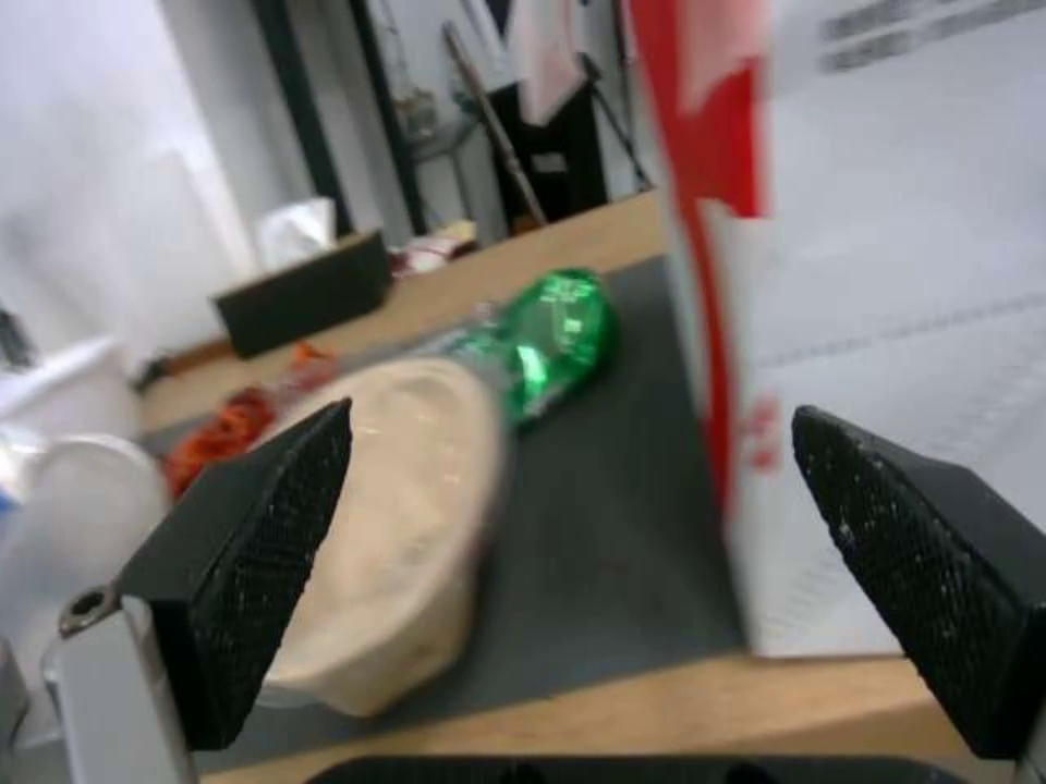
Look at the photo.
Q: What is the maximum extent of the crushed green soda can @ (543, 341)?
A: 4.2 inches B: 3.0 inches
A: A
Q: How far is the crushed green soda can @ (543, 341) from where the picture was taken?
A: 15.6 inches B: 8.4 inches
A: A
